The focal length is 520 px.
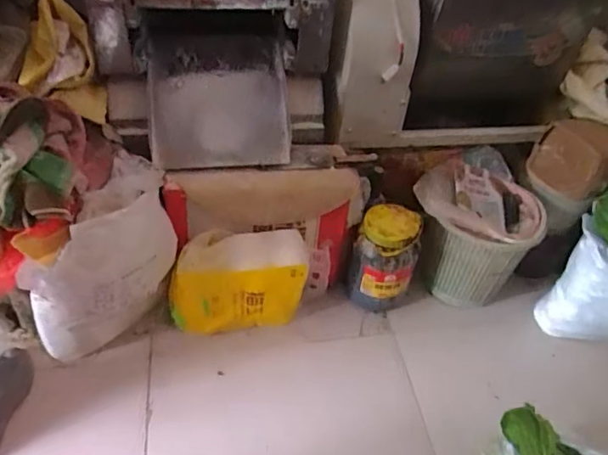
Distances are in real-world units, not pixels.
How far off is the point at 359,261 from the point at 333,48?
1.694ft

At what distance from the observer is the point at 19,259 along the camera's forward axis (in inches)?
41.34

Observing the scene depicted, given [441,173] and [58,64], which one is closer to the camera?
[58,64]

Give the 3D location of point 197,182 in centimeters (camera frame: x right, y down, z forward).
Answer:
(-24.2, -10.3, 118.2)

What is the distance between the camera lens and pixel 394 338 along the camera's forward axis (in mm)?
1364

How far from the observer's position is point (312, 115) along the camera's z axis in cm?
126.8

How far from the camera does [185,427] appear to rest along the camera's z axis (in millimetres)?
1160

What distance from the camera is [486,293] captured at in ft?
4.703

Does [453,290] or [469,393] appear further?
[453,290]

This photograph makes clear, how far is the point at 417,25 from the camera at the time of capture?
1.323 m

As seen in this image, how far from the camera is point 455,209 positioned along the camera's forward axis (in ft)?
4.023

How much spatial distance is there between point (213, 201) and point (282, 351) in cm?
41.7

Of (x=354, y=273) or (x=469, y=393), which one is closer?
(x=469, y=393)

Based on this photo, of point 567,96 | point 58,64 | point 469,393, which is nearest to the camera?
point 58,64

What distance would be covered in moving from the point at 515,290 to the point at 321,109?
824mm

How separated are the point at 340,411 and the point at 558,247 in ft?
2.598

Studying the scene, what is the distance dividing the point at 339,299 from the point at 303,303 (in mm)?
96

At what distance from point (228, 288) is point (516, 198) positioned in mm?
757

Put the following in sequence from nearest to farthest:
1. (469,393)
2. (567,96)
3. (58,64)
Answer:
(58,64) < (469,393) < (567,96)

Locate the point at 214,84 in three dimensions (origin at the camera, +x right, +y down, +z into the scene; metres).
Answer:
(-0.224, -0.358, 1.302)

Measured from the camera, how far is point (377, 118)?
1.287m

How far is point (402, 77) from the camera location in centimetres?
117.0

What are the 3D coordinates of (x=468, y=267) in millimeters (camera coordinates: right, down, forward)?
(422, 104, 1337)
